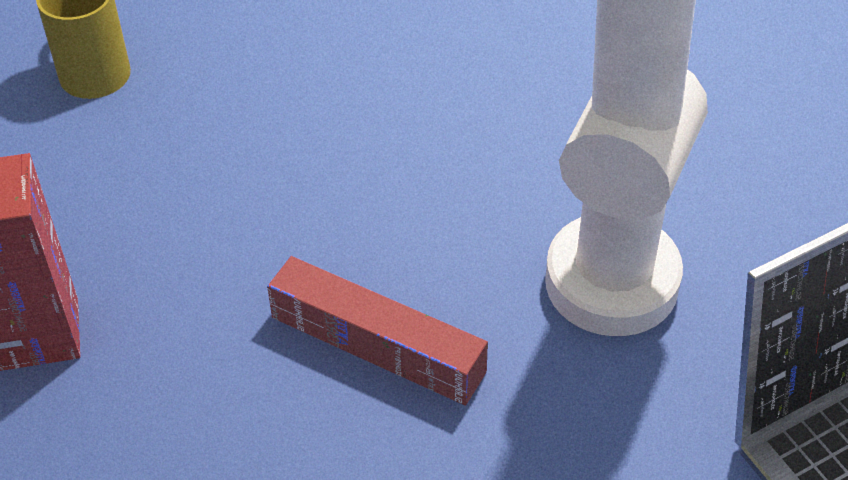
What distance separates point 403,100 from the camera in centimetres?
139.0

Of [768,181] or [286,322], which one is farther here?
[768,181]

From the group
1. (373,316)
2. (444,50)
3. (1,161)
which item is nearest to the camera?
(1,161)

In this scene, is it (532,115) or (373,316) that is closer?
(373,316)

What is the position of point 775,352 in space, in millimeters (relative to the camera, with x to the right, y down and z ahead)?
(269, 86, 1064)

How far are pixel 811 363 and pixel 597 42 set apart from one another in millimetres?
313

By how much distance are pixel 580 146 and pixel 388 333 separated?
0.754 feet

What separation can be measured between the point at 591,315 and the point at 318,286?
233mm

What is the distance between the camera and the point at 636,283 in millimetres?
1187

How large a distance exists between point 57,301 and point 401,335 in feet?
0.922

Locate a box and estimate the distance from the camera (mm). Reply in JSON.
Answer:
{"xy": [378, 330], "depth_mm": 1151}

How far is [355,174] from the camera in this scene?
132.6 cm

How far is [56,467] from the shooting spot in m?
1.125

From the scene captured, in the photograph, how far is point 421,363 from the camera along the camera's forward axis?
1145mm

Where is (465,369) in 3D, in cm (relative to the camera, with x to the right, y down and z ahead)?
(3.4, 10.5, 112.6)

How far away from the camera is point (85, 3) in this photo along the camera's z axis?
4.560ft

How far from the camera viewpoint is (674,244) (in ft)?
4.024

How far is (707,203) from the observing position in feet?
4.261
